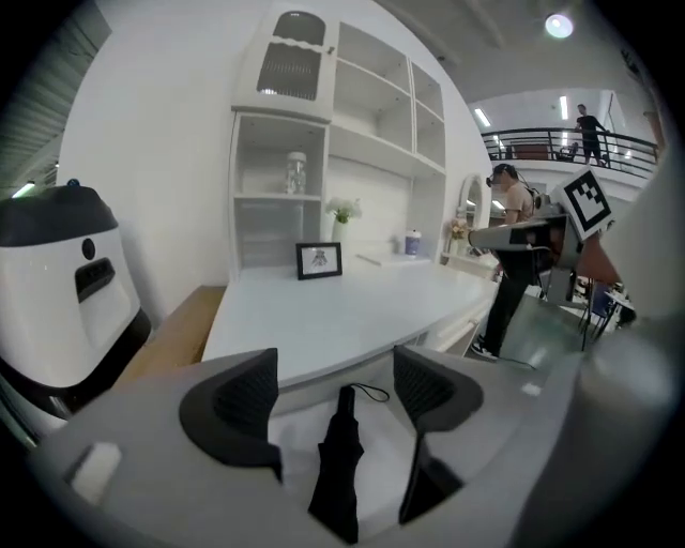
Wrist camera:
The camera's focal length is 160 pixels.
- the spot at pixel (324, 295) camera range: 39.4 cm
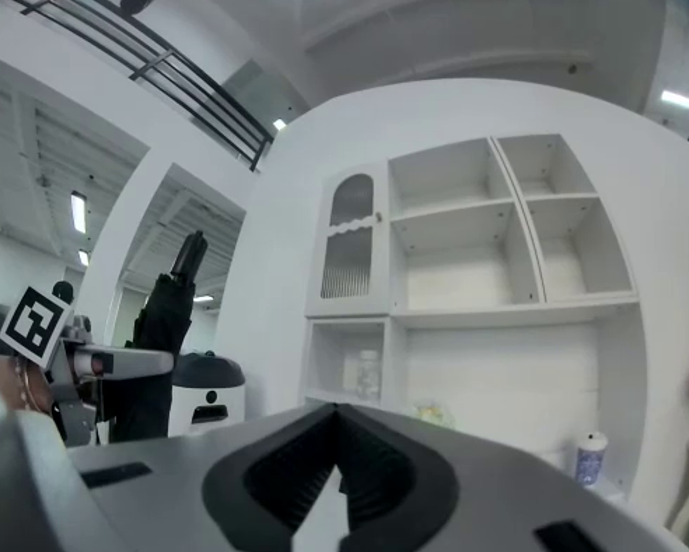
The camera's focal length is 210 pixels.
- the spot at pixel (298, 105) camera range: 343.6 cm
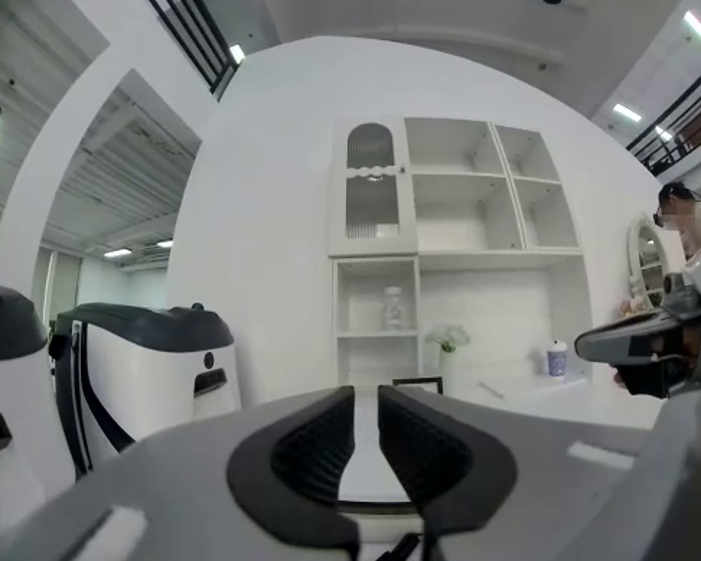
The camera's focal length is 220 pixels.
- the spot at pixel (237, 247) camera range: 110.5 cm
